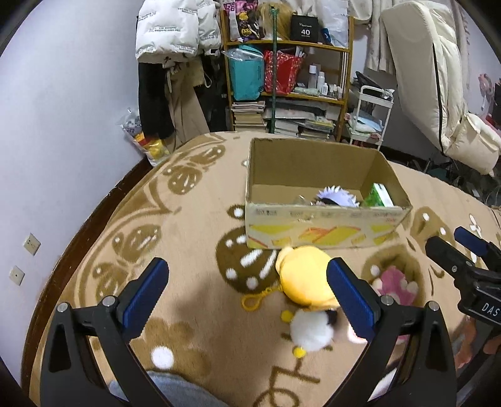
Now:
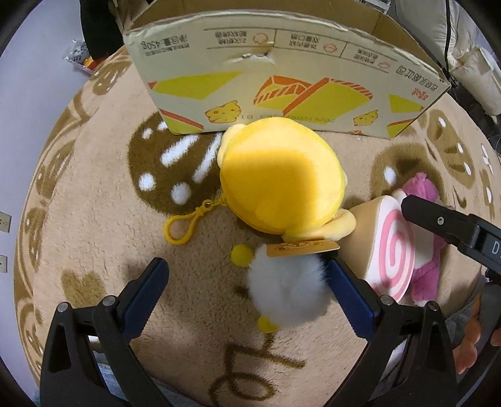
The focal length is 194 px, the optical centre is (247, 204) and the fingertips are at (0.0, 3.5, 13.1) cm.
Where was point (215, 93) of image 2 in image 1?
[280, 233]
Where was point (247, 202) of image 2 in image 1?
[292, 289]
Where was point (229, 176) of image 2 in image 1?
[284, 276]
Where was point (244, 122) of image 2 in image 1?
[291, 246]
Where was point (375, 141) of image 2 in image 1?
[366, 249]
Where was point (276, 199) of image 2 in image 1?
[307, 288]
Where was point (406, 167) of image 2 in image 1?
[387, 262]
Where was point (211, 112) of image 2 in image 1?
[275, 240]
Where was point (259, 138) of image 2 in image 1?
[300, 258]
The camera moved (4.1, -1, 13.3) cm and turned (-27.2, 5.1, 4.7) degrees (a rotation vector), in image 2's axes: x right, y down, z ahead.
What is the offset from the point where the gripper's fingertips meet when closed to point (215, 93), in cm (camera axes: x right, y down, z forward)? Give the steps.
Same point in image 1: (280, 233)
Lens distortion: too large to triangulate
Depth by eye ≈ 11.5 cm
Right of the camera ≈ -2.2 cm
Down from the camera ≈ -7.6 cm
From the fingertips = (right, down, depth) - fingertips = (-2.2, -7.6, 11.5) - (0.0, 3.5, 13.1) = (-2.2, -11.1, -1.6) cm
Is that point where the fingertips would close? no
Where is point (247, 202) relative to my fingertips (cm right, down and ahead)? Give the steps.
Same point in image 1: (292, 289)
Lens distortion: too large to triangulate
Depth by eye ≈ 12.1 cm
Right of the camera = (x - centre x) * depth / focal length = (247 - 247) * 12.1 / 194 = 0.0 cm
Down from the camera = (y - centre y) * depth / focal length = (202 - 204) * 12.1 / 194 = -0.1 cm
From the fingertips = (right, down, depth) - fingertips = (0.0, -0.1, 12.1) - (0.0, 3.5, 13.1) = (0.0, -3.6, -1.0) cm
Is that point where the fingertips would close? no
